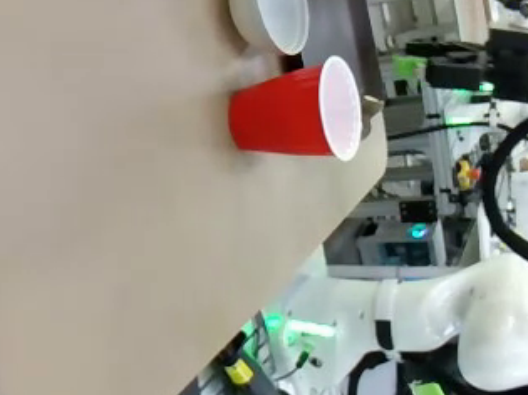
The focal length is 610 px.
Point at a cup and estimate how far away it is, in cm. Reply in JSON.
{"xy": [302, 112], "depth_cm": 53.4}
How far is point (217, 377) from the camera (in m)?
0.807
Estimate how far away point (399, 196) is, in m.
2.706
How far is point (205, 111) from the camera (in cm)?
55.5
